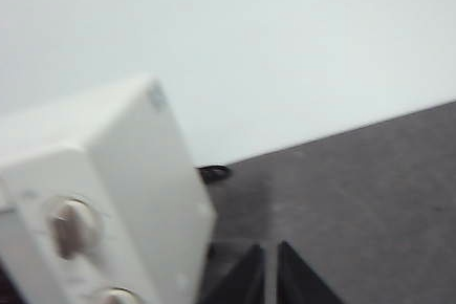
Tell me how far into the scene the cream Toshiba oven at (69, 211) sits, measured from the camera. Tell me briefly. 31.0 centimeters from the camera.
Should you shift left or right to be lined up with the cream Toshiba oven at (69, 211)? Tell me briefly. Easy: left.
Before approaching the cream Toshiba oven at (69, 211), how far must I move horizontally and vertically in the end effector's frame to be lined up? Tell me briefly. You'd move 13.0 centimeters to the left and 8.1 centimeters down.
